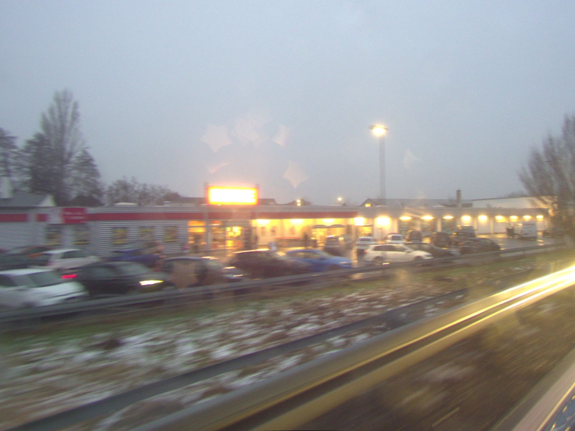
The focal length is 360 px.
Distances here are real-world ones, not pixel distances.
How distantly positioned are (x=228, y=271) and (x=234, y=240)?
1092 inches

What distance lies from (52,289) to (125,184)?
217 feet

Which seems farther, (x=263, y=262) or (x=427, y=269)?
(x=427, y=269)

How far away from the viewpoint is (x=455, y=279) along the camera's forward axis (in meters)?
18.8

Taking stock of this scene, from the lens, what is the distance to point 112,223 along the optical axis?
34.6 m

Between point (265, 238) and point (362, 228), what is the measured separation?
15159 mm

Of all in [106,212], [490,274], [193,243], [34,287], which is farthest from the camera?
[193,243]

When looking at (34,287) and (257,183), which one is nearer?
(34,287)

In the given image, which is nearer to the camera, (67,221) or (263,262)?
(263,262)

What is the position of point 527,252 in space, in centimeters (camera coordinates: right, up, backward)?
(1941, -289, -2802)

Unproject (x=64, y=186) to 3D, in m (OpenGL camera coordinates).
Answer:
(-43.51, 5.54, -71.67)

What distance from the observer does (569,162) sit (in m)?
16.6

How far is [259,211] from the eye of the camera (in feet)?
136

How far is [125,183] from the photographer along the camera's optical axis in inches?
2888

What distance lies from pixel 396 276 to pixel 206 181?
24.1m

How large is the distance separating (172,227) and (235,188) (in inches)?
298

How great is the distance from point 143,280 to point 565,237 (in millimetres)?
19659

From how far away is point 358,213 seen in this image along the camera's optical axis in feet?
157

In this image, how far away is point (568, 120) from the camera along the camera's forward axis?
659 inches

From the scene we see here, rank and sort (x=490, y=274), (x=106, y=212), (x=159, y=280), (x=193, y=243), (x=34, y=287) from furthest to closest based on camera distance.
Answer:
(x=193, y=243) → (x=106, y=212) → (x=490, y=274) → (x=159, y=280) → (x=34, y=287)

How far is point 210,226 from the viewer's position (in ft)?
128

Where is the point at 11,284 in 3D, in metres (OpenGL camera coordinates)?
(-9.38, -2.26, -12.61)

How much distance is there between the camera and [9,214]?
1286 inches
